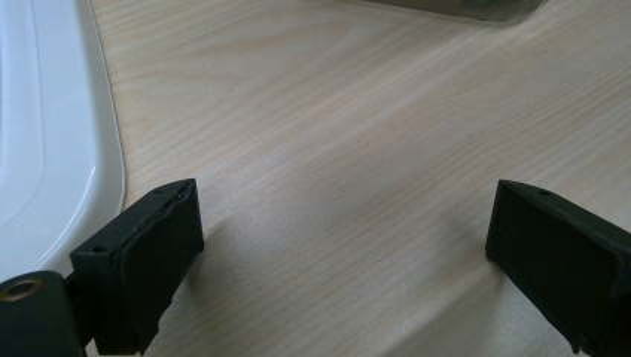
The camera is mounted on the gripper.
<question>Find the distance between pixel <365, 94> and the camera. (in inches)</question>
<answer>5.1</answer>
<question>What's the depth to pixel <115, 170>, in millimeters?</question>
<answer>115</answer>
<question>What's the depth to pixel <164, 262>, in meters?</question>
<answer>0.071</answer>
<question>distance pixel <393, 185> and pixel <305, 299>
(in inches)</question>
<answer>1.9</answer>
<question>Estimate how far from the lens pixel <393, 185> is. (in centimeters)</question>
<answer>11.3</answer>
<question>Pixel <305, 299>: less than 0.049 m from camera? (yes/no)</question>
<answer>No.</answer>
